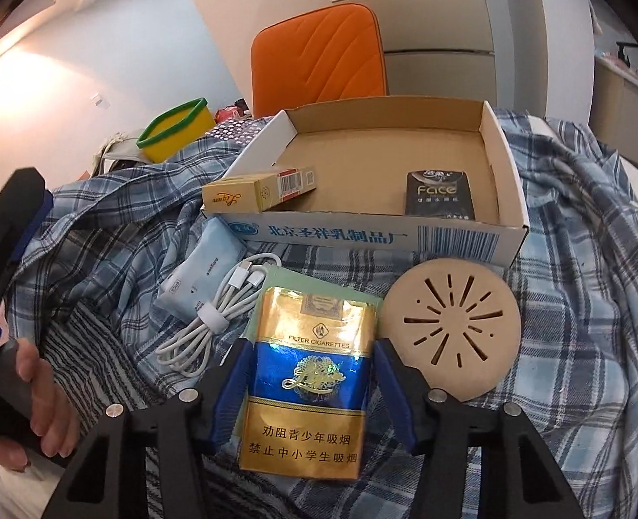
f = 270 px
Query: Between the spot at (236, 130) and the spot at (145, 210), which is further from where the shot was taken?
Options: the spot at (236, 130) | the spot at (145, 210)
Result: the spot at (236, 130)
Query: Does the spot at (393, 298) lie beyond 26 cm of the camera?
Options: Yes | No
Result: No
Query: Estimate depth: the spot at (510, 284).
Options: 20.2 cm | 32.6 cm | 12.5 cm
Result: 12.5 cm
